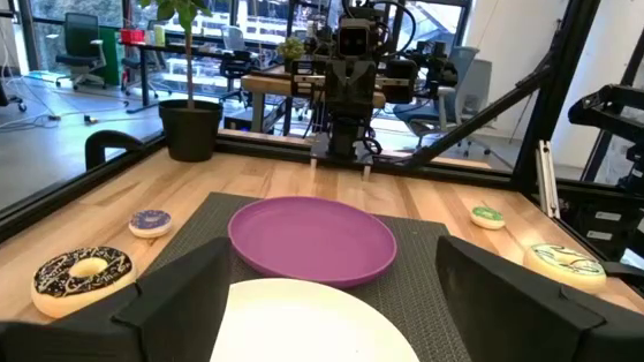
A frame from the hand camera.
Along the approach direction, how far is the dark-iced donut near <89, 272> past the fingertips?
18.7 cm along the approach axis.
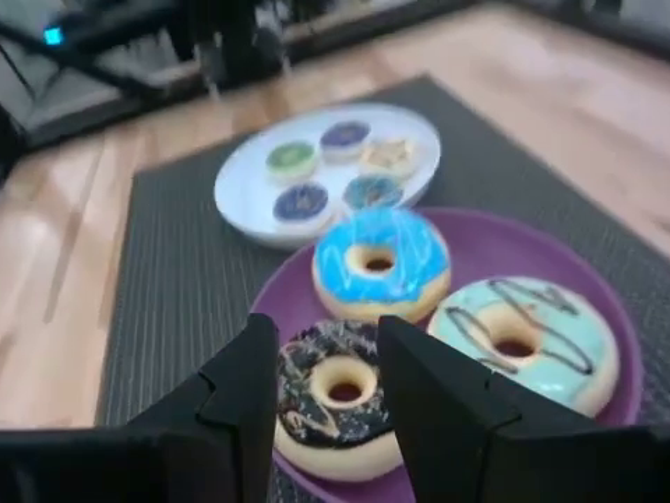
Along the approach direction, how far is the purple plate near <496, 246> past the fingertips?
16.6 cm along the approach axis.
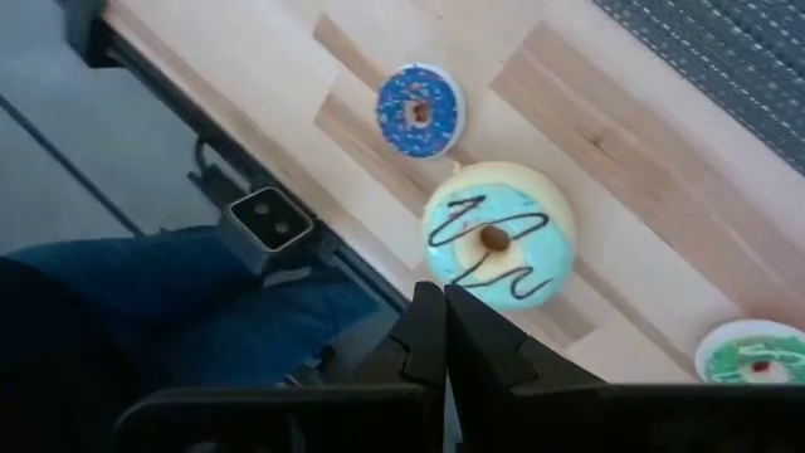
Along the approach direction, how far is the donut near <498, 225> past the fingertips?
9.5 cm along the approach axis.
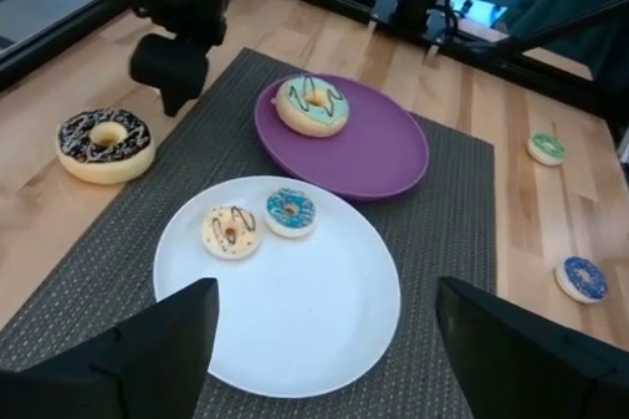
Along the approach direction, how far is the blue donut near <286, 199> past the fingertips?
25.7 cm along the approach axis.
